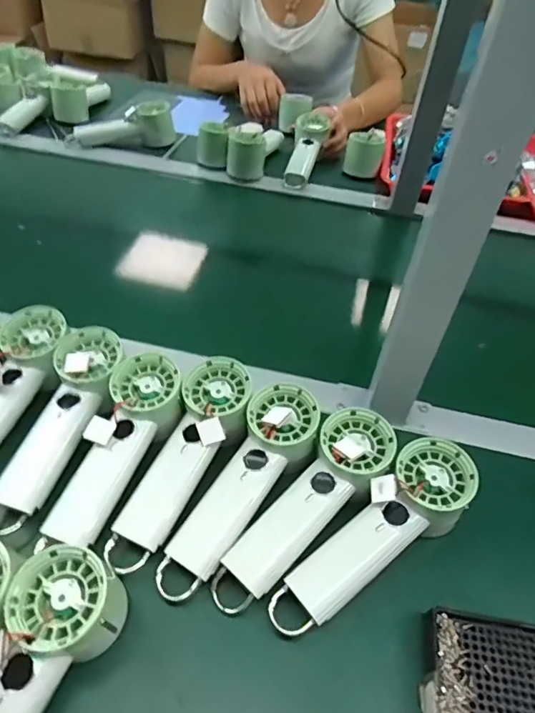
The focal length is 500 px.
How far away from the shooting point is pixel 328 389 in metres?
0.540

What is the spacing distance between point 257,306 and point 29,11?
218.1 centimetres

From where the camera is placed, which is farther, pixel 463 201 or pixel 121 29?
pixel 121 29

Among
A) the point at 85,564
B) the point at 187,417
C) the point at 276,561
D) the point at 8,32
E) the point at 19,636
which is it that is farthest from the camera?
the point at 8,32

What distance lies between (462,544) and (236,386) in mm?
241

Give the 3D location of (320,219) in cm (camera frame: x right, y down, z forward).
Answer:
(9.3, -23.8, 87.0)

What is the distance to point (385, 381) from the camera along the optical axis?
0.481 meters

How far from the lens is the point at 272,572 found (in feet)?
1.241

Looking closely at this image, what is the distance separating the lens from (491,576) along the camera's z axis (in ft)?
1.360

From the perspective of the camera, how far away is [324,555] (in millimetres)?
384

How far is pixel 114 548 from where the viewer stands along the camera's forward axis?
39.6cm

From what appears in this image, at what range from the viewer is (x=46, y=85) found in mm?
956

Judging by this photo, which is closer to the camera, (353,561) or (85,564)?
(85,564)

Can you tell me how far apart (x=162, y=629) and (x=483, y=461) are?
0.320 meters

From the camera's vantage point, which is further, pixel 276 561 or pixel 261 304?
pixel 261 304

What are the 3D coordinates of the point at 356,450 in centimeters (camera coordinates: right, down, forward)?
(7.6, 8.1, 42.9)

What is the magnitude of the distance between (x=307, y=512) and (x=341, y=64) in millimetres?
1197

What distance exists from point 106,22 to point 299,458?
2.573 m

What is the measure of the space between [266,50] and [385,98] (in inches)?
12.40

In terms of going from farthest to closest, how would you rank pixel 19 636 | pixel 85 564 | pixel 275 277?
pixel 275 277 → pixel 85 564 → pixel 19 636

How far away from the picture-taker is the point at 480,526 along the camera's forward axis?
431 mm

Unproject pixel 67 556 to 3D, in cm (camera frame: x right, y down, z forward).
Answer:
(-13.7, 13.8, 34.3)

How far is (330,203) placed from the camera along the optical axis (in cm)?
85.2
